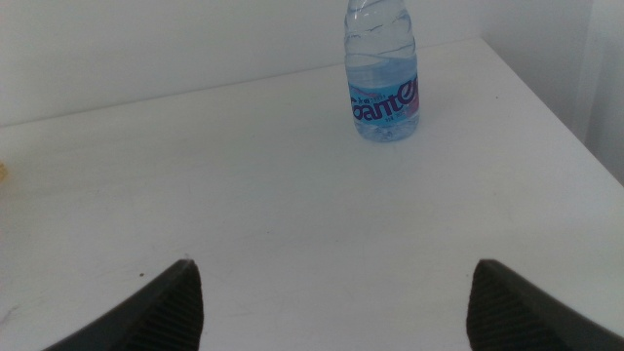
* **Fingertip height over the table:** 5.7 inches
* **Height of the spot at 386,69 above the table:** 3.1 inches
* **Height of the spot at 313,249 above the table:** 0.0 inches
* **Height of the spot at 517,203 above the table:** 0.0 inches
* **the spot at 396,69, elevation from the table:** 3.0 inches
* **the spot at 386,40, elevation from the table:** 4.0 inches
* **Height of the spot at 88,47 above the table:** 3.2 inches
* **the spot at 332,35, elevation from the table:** 1.5 inches
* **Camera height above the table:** 9.4 inches
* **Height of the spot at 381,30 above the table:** 4.3 inches
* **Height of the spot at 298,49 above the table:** 1.1 inches
